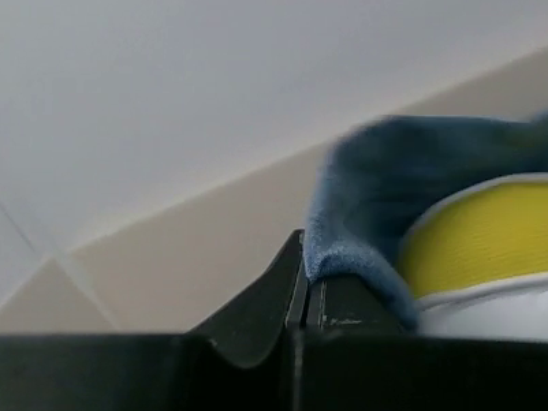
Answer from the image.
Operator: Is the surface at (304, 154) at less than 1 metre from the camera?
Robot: yes
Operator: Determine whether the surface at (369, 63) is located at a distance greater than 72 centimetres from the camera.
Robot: no
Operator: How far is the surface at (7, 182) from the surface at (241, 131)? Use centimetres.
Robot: 27.8 centimetres
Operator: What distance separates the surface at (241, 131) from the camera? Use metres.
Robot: 0.575 metres
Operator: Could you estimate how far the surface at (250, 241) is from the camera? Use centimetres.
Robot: 62.9 centimetres
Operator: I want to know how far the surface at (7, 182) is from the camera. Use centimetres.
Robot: 64.1 centimetres
